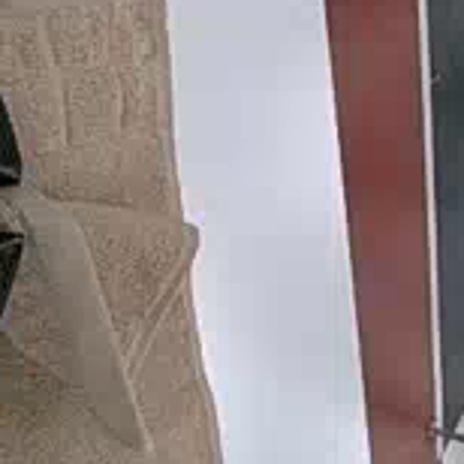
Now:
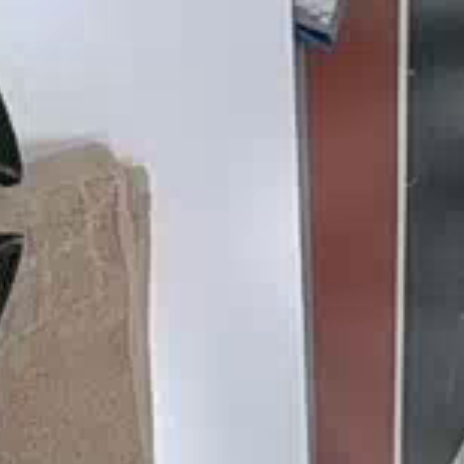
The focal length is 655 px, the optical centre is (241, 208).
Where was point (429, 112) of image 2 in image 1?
[450, 4]
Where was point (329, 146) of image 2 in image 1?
[349, 45]
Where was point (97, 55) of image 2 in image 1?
out of view
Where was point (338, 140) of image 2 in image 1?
[358, 39]
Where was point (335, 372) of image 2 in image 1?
[370, 275]
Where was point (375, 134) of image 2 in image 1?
[395, 30]
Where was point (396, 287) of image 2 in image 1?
[426, 188]
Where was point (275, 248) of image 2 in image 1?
[308, 112]
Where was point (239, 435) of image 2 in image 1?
[286, 310]
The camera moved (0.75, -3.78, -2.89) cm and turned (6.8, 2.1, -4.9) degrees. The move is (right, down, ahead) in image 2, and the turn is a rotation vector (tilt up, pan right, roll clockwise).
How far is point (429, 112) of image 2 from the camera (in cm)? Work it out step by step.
Same point in image 1: (450, 4)
Lens distortion: small
Corrected for the turn = (450, 4) rotated by (-6.8, -2.1, 4.9) degrees = (431, 105)
Parallax in y = 105 - 112 = -7 px, too small to triangulate
Depth by eye ≈ 332.4 cm
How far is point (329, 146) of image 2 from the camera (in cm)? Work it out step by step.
Same point in image 1: (349, 45)
Lens distortion: small
Corrected for the turn = (349, 45) rotated by (-6.8, -2.1, 4.9) degrees = (332, 135)
Parallax in y = 135 - 146 = -11 px
Pixels from centre = 135 - 208 = -73 px
Depth = (focal length × move down - pixels from centre × move ahead) / parallax = (655 × (-3.78) - (-73) × (-2.89)) / (-11) = (-2475.9 - 210.97) / (-11) = -2686.87 / (-11) = 244.3 cm
